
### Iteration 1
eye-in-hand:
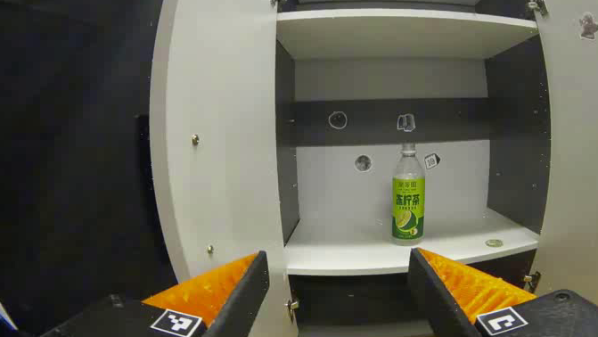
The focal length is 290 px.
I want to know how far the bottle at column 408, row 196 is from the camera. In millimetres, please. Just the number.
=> 463
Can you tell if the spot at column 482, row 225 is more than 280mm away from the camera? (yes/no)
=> Yes

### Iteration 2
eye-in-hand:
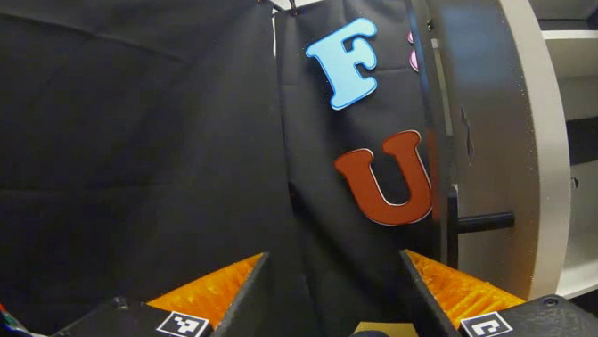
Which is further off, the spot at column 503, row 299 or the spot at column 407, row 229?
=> spot at column 407, row 229
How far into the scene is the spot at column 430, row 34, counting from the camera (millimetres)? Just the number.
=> 306
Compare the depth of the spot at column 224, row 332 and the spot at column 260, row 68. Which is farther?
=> spot at column 260, row 68
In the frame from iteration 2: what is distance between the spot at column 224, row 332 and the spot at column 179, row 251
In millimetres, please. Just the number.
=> 623
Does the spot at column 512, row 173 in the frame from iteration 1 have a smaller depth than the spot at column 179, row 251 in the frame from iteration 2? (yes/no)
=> Yes
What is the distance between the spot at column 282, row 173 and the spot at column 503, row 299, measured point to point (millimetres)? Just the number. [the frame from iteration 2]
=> 878
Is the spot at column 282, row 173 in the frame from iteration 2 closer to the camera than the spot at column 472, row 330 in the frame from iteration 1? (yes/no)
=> No
